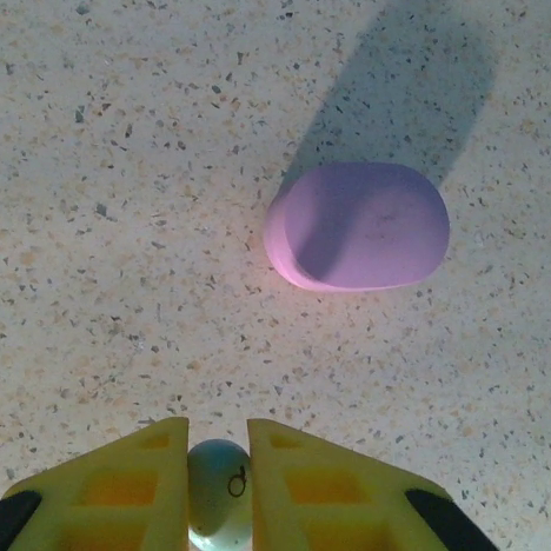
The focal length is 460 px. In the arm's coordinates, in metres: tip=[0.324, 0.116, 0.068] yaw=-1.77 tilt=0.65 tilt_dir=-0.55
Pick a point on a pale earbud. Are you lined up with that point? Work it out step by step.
Pale earbud: at (220, 493)
Where the gripper would land if lowered vertically: (220, 444)
Offset right in the picture ≈ -0.002 m
Offset up in the picture ≈ -0.007 m
Picture right, in the arm's axes = (cos(yaw), sin(yaw)) = (cos(-1.77), sin(-1.77)) = (-0.198, -0.980)
Picture up, in the arm's axes = (-sin(yaw), cos(yaw)) = (0.980, -0.198)
Move = offset right * picture right + offset up * picture up = -0.002 * (-0.198, -0.980) + (-0.007) * (0.980, -0.198) = (-0.006, 0.003) m
Goal = tip + move = (0.324, 0.116) + (-0.006, 0.003) = (0.318, 0.119) m
Length of the move = sqrt((-0.006)^2 + 0.003^2) = 0.007 m
Lined up (within 0.02 m)? 0.007 < 0.02, so yes
